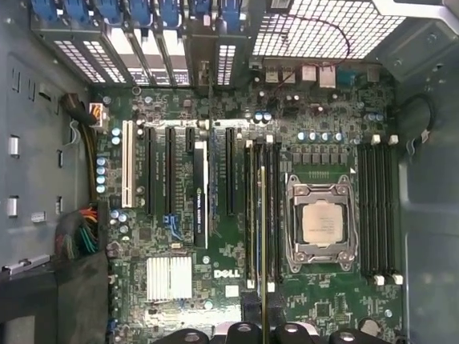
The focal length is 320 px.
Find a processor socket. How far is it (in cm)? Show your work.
Position in the image: (320, 210)
Endpoints: (321, 262), (322, 184)
Apparent span = sqrt((322 - 321)^2 + (262 - 184)^2) = 78 px
Physical span ≈ 8.3 cm
Depth = focal length * physical span / apparent span = 320 * 8.3 / 78 = 34.1 cm
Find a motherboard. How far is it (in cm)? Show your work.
Position in the image: (232, 190)
Endpoints: (110, 222), (393, 206)
Apparent span = sqrt((393 - 110)^2 + (222 - 206)^2) = 283 px
Physical span ≈ 29.7 cm
Depth = focal length * physical span / apparent span = 320 * 29.7 / 283 = 33.6 cm
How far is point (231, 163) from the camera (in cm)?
32.8
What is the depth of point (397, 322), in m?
0.34
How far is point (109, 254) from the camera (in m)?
0.31
